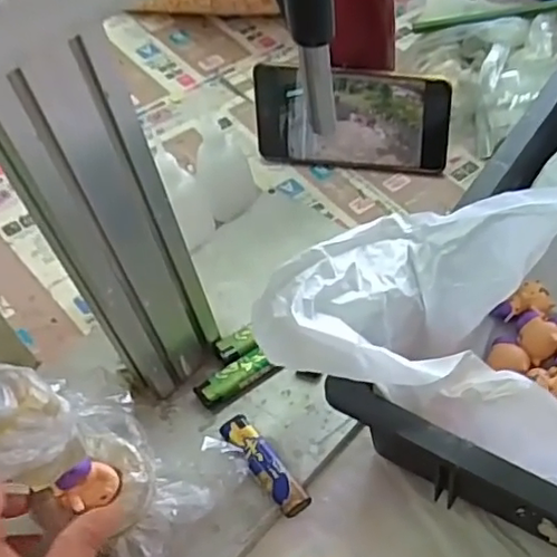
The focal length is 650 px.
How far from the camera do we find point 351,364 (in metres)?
0.344

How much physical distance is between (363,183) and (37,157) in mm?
322

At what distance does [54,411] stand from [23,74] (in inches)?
5.43

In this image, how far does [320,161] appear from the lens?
2.059ft

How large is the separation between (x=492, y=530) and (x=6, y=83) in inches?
13.24

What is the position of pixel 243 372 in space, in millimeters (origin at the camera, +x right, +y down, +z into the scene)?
(-22, 68, 468)

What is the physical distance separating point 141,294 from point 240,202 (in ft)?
0.619

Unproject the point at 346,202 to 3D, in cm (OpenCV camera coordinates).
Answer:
(6.3, -6.0, 59.5)

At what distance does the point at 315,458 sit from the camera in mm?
427

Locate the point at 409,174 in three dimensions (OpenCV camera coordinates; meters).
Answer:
(0.120, -0.088, 0.608)

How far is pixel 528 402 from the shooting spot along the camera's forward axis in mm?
325

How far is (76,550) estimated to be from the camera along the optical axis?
34.7cm

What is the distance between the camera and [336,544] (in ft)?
1.291

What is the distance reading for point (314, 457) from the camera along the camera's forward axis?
0.428 m

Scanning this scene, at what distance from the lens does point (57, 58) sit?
1.061 feet

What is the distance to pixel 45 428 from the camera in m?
0.309
